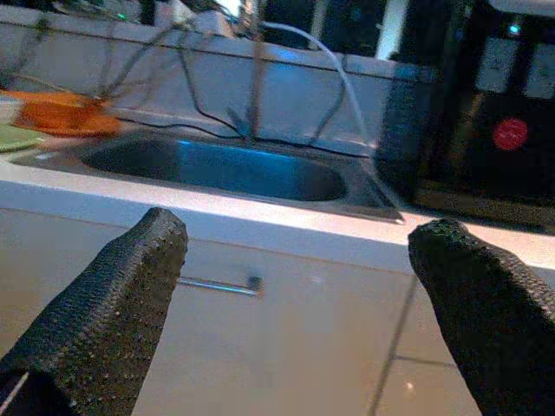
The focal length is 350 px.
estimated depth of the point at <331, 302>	42.7 centimetres
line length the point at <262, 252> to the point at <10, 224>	31.4 centimetres
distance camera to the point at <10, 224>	42.2 centimetres
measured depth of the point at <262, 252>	40.7 centimetres
